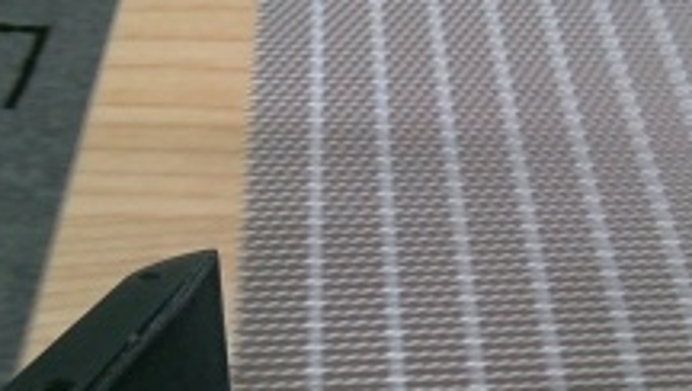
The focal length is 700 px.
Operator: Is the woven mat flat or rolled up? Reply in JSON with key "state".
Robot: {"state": "flat"}
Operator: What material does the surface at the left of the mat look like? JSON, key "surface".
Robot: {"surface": "light wood"}
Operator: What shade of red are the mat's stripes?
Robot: The mat's stripes aren't red; they are whitish.
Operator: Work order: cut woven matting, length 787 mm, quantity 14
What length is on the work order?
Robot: The work order gives a length of 787 mm.
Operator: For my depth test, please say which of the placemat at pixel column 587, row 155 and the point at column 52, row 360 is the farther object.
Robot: It would be the placemat at pixel column 587, row 155.
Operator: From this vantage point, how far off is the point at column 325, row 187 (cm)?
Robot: Around 12.9 cm.
